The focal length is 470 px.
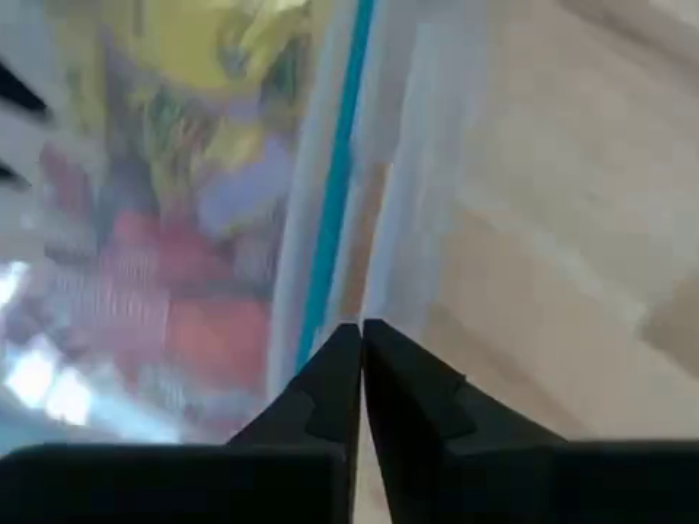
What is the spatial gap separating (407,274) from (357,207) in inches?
1.36

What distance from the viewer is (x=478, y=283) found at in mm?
185

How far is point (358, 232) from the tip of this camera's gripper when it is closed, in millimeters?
95

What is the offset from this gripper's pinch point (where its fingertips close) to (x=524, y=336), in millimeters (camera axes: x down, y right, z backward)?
(10, 61, -72)

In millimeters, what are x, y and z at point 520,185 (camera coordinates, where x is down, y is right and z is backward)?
(-28, 62, -176)

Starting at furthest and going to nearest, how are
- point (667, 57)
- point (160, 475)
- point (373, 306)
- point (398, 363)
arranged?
point (373, 306) → point (667, 57) → point (398, 363) → point (160, 475)

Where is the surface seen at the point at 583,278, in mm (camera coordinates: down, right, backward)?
(6, 83, -172)

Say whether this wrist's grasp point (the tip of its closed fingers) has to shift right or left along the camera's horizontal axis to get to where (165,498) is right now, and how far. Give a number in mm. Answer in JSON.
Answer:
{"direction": "left", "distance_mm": 18}

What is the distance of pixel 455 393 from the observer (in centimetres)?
7.0

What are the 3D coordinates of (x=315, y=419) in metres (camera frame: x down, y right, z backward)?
(0.021, -0.005, -0.061)

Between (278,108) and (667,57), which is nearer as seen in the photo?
(667,57)

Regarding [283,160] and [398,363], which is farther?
[283,160]

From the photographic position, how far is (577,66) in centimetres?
16.4

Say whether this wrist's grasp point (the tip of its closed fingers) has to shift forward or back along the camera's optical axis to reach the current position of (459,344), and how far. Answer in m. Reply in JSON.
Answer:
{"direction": "forward", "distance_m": 0.081}

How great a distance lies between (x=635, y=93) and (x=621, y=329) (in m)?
0.080

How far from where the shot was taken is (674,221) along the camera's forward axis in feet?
0.524

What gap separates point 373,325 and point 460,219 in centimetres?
9.8

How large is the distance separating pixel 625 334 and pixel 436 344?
6.6cm

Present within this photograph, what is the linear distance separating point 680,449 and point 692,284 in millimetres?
152

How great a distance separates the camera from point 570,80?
166 mm

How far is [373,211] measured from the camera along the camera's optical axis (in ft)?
0.645

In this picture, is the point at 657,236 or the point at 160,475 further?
the point at 657,236

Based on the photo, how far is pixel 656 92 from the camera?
0.516ft

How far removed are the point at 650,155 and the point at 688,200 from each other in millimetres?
19

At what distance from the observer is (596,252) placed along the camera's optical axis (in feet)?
0.556

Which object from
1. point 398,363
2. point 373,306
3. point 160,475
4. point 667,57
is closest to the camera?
point 160,475

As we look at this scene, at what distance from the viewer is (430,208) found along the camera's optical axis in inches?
7.42
